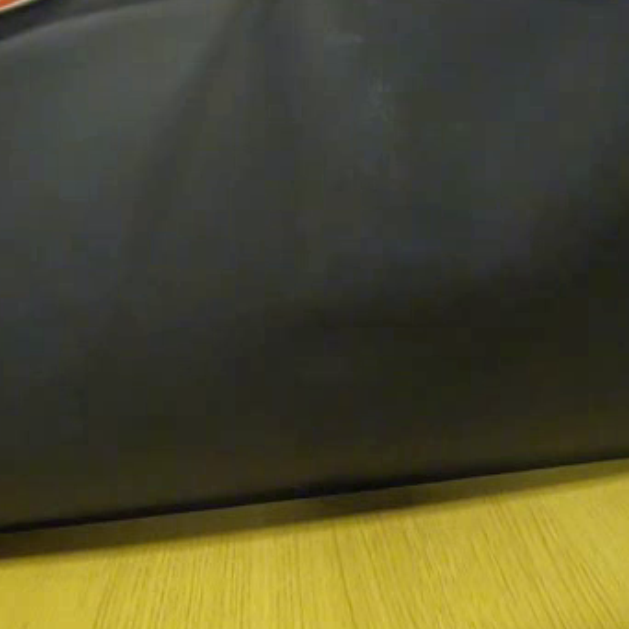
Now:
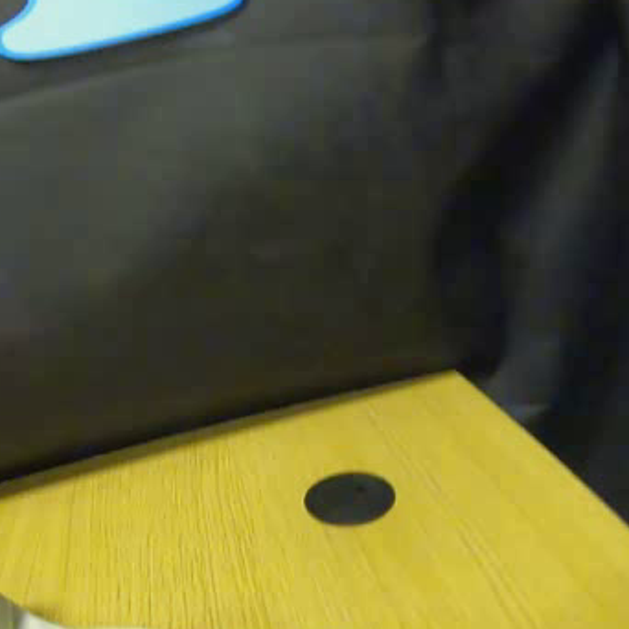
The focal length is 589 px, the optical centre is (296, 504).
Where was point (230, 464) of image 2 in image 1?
[560, 535]
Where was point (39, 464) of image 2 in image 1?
[282, 495]
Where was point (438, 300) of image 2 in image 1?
out of view
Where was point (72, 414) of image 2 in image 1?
[362, 437]
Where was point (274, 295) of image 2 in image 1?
out of view
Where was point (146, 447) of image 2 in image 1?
[431, 491]
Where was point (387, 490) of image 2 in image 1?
out of view
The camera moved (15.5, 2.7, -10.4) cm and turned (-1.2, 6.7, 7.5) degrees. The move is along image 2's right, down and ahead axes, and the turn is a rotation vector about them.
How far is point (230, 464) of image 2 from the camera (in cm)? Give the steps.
Same point in image 1: (560, 535)
Lens distortion: too large to triangulate
Depth ≈ 41.4 cm
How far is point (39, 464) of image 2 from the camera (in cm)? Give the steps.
Same point in image 1: (282, 495)
Lens distortion: too large to triangulate
Depth ≈ 43.4 cm
